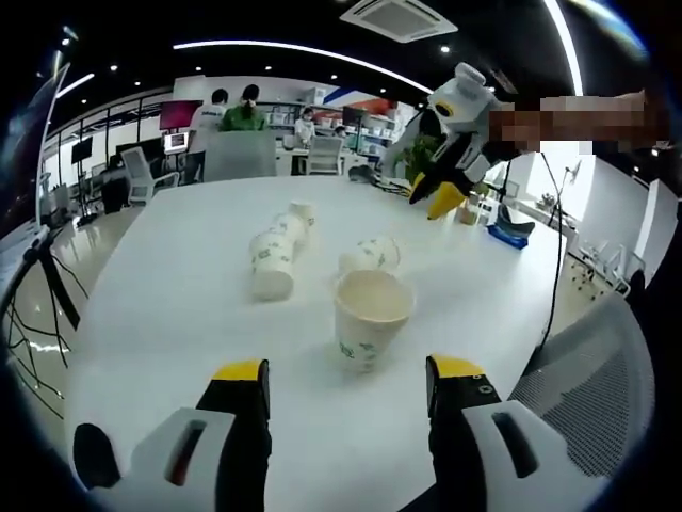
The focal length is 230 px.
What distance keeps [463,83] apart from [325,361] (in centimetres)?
35.7

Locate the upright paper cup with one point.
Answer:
(370, 315)

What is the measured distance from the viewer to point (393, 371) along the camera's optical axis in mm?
221

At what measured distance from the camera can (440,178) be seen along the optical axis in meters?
0.266

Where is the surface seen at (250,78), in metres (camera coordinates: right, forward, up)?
(-1.945, 3.164, 3.599)

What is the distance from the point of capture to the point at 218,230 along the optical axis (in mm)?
468

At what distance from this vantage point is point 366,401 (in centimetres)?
18.7

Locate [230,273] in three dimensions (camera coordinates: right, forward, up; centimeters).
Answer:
(-19.3, 33.7, -2.8)

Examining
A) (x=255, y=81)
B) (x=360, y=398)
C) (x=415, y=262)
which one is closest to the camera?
(x=360, y=398)

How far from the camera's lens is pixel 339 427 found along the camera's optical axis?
16.0cm

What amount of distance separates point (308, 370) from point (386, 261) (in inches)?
8.21

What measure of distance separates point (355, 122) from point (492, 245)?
377.9 centimetres

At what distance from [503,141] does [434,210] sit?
0.139 meters

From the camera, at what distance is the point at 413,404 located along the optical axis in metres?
0.185

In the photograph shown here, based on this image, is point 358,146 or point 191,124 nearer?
point 191,124

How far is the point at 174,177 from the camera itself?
1439 millimetres

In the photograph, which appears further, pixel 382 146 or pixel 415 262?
pixel 382 146

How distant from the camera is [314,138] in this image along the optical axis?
255.1cm
